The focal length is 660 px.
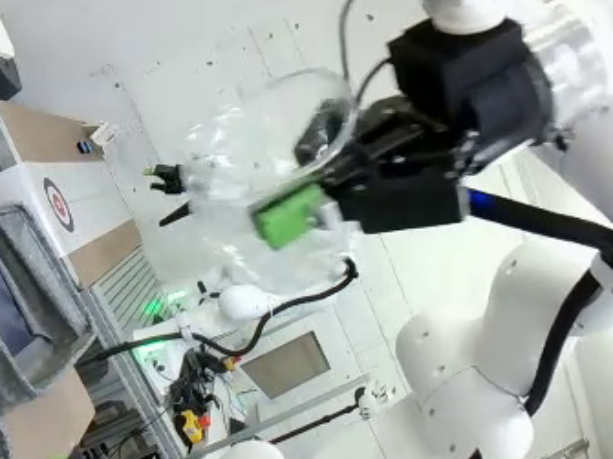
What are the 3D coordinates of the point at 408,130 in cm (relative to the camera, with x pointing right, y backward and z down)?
(5.6, -35.9, -5.4)

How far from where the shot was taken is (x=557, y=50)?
0.369 meters

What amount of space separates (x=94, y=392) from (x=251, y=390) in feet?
3.766

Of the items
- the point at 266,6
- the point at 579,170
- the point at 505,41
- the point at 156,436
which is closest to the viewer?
the point at 505,41

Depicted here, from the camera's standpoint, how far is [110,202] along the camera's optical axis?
2596 millimetres

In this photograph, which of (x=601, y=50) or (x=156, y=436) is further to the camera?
(x=156, y=436)

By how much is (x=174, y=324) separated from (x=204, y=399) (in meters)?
0.274

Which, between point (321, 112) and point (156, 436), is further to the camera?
point (156, 436)

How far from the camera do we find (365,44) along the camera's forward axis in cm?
357.2

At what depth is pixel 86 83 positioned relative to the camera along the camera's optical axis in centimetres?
352.2

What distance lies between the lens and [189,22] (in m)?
3.513

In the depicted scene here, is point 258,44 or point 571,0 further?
point 258,44

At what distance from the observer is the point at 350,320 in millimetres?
3496

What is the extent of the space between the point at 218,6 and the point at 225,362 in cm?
209.3

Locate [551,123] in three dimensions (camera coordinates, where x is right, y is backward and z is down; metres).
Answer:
(0.147, -0.381, -0.066)

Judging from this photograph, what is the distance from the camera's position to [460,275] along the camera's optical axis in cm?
366.3

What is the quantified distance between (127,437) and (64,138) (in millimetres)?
1123

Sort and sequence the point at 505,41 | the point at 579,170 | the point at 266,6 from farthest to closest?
the point at 266,6, the point at 579,170, the point at 505,41

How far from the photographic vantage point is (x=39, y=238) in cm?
88.4

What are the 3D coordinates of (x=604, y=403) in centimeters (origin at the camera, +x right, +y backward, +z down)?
(168.1, -337.1, 91.7)

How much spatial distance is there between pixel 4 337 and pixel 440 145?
2.135 ft

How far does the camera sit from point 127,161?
3.545 metres

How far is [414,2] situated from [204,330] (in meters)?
2.303
